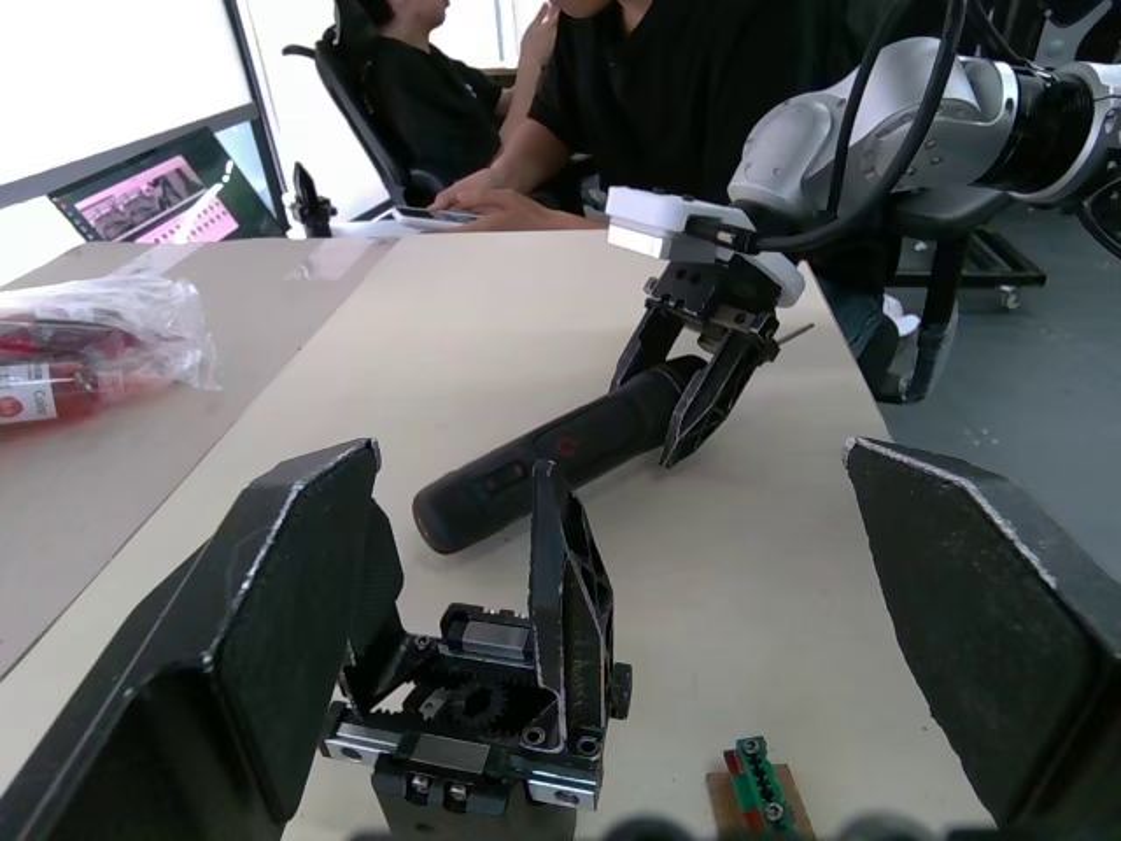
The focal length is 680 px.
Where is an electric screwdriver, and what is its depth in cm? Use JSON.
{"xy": [477, 500], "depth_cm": 29.3}
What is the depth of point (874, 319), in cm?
92.5
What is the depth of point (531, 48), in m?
1.024
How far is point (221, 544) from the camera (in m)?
0.068
